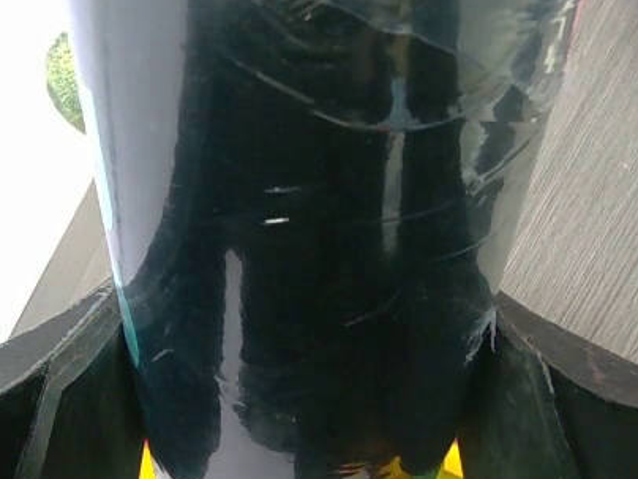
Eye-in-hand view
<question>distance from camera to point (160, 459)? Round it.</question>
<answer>approx. 5 in</answer>
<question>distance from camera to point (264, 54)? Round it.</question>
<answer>approx. 2 in</answer>
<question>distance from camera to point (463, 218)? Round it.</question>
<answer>approx. 3 in</answer>
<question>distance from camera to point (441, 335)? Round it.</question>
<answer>approx. 4 in</answer>
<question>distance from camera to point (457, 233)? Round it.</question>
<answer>approx. 3 in</answer>
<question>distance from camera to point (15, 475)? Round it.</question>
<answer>approx. 3 in</answer>
